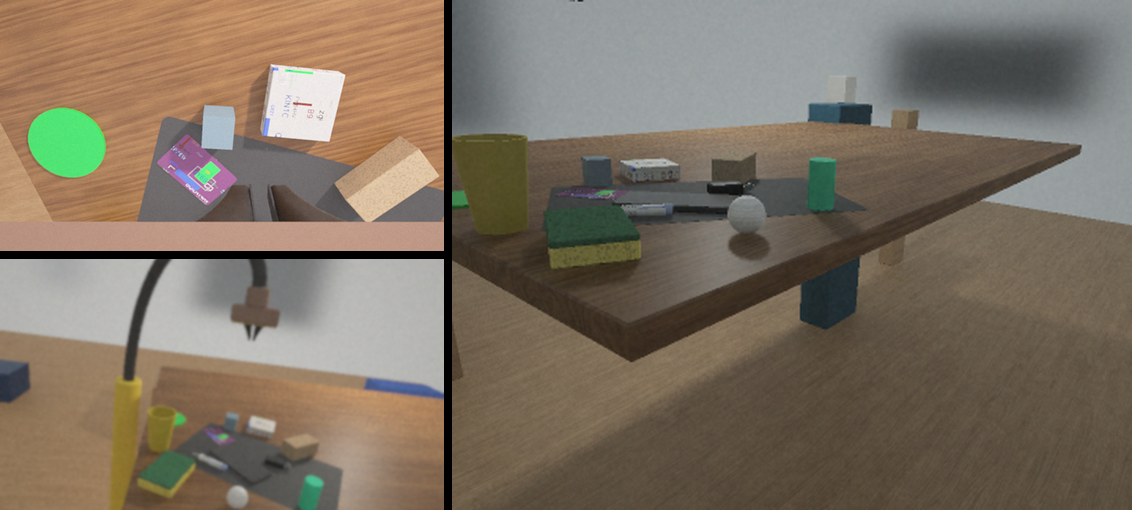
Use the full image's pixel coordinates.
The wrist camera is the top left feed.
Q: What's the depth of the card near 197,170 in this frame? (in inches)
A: About 15.0 inches.
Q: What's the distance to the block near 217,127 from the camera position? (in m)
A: About 0.323 meters.
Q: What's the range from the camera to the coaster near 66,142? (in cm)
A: Estimated at 36.2 centimeters.
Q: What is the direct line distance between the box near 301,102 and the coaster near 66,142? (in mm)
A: 268 millimeters or so.
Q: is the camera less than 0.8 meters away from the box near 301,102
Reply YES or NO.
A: YES.
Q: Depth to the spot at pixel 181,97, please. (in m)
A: About 0.350 meters.
